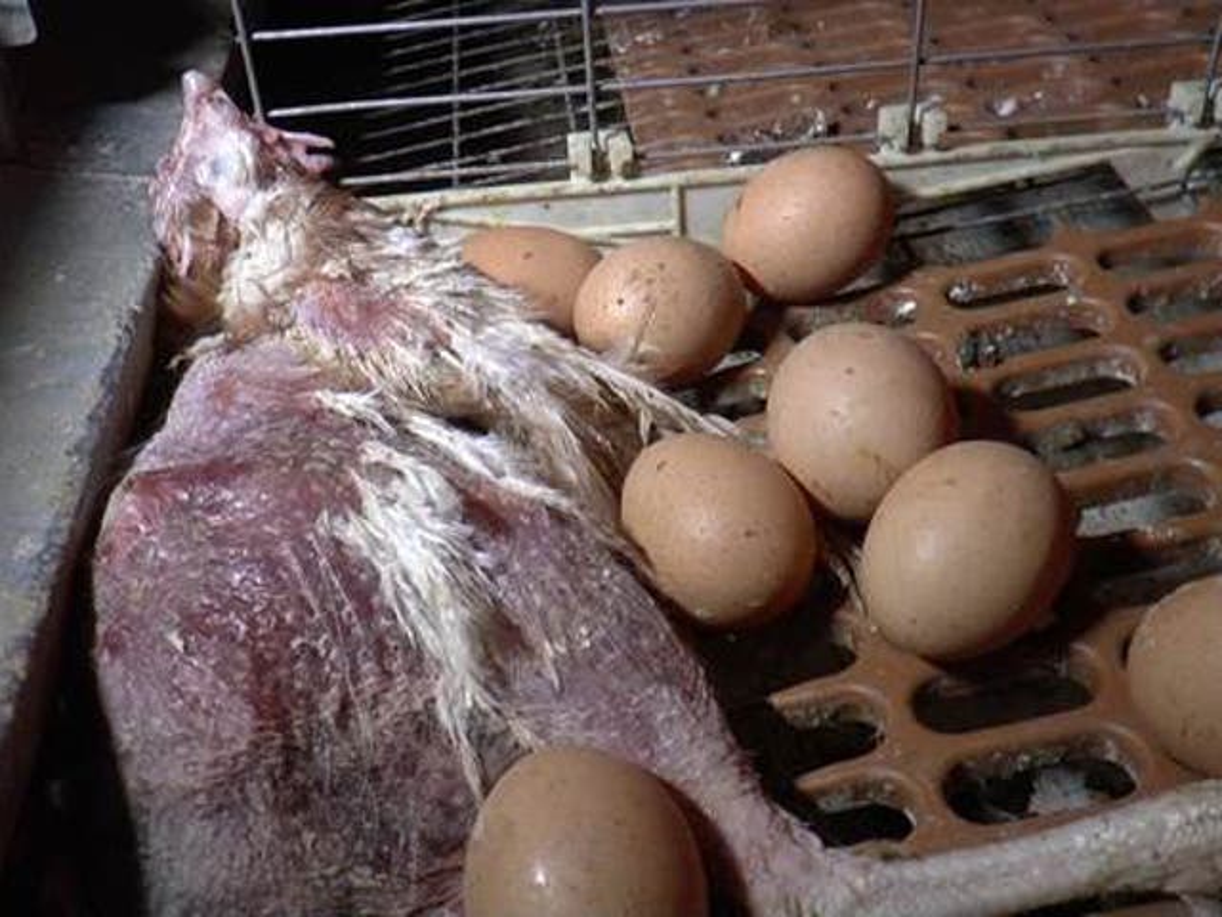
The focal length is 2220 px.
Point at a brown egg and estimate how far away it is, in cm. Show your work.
Pixel: (967, 551)
Edge pixels: (886, 637), (1045, 467)
Span in pixels = √((1045 − 886)² + (637 − 467)²) = 233 px
Actual span ≈ 5.5 cm
Depth = focal length × actual span ÷ span in pixels = 2220 × 5.5 ÷ 233 = 52.4 cm
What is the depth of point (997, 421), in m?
0.604
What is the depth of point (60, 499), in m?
0.527
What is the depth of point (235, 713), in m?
0.503
